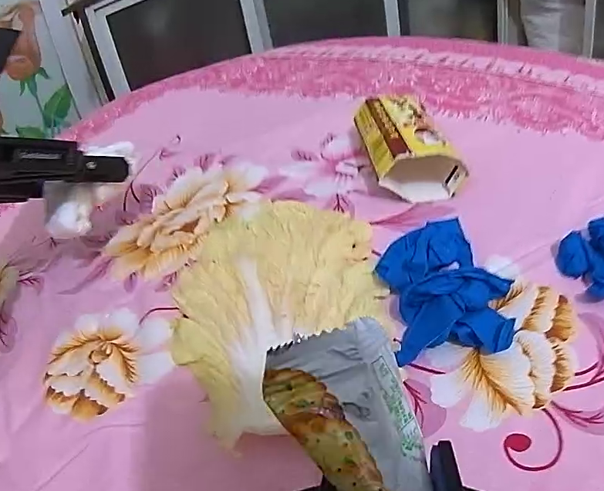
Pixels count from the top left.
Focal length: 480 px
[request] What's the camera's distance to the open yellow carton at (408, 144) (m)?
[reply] Close to 0.306 metres.
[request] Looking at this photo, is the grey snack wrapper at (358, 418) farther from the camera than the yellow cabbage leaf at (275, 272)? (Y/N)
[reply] N.
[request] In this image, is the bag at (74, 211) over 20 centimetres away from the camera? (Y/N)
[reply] Y.
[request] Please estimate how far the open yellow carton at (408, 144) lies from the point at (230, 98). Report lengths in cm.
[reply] Straight line: 31.5 centimetres.
